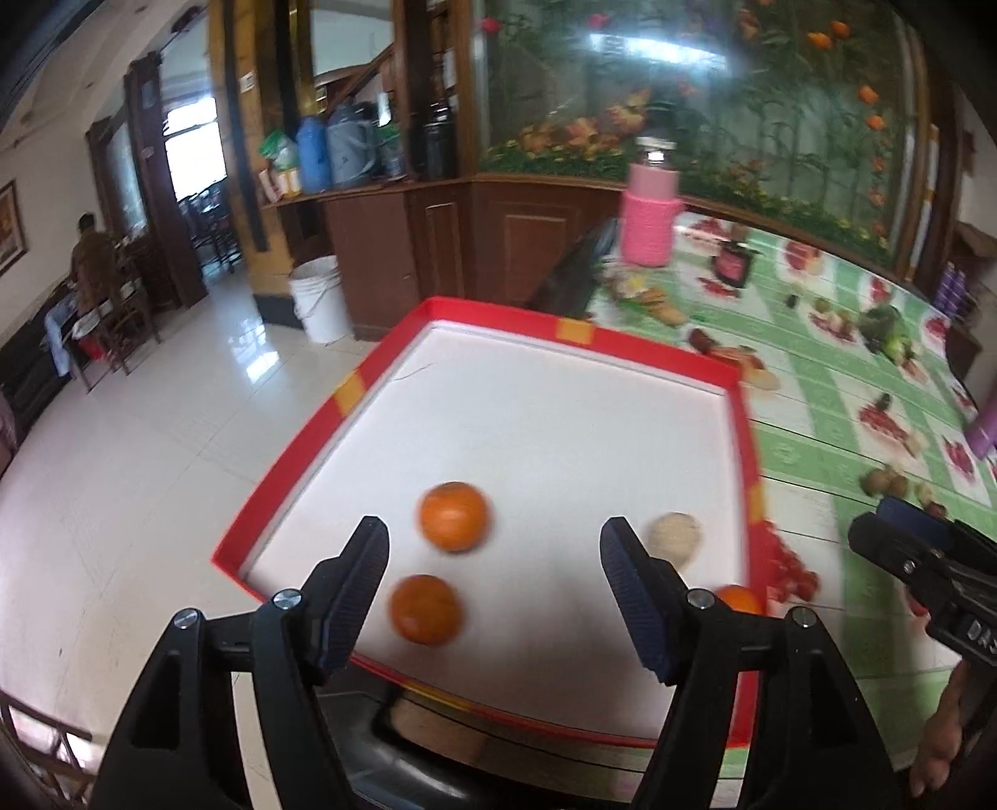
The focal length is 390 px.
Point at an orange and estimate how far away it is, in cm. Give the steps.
Position in the image: (452, 510)
Edges: (419, 516), (489, 516)
Size in the image = 489 - 419 = 70 px
Real size ≈ 3.2 cm
Depth = focal length × real size / size in the image = 390 × 3.2 / 70 = 17.8 cm
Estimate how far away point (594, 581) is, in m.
0.17
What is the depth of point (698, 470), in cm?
22.1
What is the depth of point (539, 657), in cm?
14.5
